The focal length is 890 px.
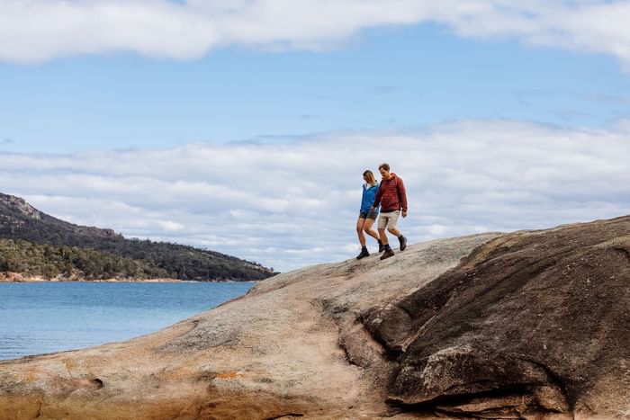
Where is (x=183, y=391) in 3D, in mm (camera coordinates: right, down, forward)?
(-2296, 3166, 15539)

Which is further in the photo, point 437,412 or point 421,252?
point 421,252

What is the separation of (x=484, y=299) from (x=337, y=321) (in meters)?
3.51

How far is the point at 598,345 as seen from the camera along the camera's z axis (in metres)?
13.4

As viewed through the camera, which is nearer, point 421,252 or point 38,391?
point 38,391

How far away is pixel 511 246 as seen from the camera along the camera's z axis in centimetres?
1770

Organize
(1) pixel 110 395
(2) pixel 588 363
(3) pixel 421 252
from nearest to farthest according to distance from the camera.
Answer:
(2) pixel 588 363
(1) pixel 110 395
(3) pixel 421 252

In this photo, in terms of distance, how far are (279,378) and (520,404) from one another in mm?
4240

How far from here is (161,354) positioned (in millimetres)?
17203

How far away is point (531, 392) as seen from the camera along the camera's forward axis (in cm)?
1331

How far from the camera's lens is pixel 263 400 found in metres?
15.0

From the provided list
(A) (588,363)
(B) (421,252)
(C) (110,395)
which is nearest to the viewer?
(A) (588,363)

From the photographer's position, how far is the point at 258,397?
15086mm

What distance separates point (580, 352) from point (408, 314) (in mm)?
3959

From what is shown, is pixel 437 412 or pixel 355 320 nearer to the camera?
pixel 437 412

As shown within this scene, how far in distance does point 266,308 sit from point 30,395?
16.7 ft

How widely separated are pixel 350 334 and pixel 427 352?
8.62ft

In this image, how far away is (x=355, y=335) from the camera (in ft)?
55.1

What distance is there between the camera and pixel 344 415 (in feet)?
46.7

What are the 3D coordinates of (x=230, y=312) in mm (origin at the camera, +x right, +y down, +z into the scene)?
(-1779, 2169, 18859)

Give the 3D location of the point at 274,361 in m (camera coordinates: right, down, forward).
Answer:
(-0.72, 2.73, 16.11)

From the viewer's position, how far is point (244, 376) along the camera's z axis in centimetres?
1560

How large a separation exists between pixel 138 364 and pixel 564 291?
789 cm
